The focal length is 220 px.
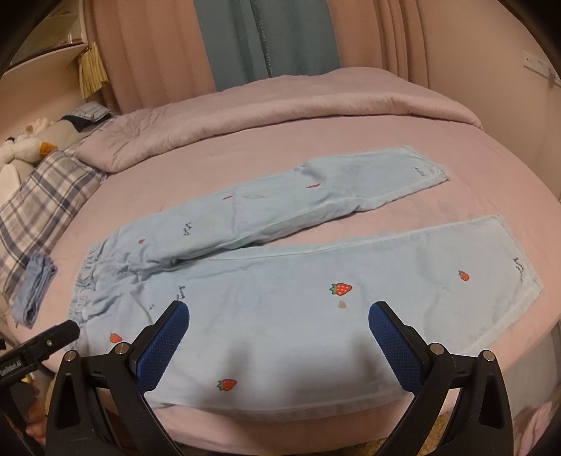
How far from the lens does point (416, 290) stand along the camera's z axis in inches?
6.53

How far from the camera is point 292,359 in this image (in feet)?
0.490

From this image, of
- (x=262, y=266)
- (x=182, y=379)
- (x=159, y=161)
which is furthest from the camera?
(x=159, y=161)

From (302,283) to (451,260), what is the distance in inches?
6.33

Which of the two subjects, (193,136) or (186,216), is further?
(193,136)

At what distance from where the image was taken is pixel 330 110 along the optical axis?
0.512 m

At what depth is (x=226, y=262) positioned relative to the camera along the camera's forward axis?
0.235 meters

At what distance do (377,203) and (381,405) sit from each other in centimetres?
22.5

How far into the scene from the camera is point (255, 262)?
229 mm

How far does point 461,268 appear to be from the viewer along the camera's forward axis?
0.544 ft

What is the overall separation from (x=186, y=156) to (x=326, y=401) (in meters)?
0.592

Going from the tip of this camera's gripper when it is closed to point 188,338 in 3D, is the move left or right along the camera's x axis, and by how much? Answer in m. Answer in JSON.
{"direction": "left", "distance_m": 0.087}

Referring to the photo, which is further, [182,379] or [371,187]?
[371,187]

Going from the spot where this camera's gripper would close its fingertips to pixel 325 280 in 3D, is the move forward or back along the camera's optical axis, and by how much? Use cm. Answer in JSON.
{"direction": "forward", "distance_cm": 6.8}

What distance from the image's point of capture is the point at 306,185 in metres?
0.286

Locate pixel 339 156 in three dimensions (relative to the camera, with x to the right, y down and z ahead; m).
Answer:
(0.104, -0.143, 0.352)

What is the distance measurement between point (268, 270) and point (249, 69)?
3.916 ft

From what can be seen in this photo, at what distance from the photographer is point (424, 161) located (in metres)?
0.309

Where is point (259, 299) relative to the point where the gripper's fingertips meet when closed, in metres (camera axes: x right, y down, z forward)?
(-0.021, 0.020, 0.068)

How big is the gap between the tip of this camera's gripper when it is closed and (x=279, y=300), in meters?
0.066

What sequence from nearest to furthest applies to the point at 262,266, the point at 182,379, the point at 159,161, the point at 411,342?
the point at 411,342
the point at 182,379
the point at 262,266
the point at 159,161

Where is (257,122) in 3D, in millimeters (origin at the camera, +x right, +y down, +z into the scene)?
(-63, -322, 544)

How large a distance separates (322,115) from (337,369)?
1.934 ft

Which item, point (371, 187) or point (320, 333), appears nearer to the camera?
point (320, 333)

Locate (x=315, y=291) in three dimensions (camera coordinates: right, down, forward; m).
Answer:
(0.032, 0.048, 0.191)

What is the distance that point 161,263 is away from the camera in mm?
233

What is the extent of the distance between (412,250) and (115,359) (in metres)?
0.246
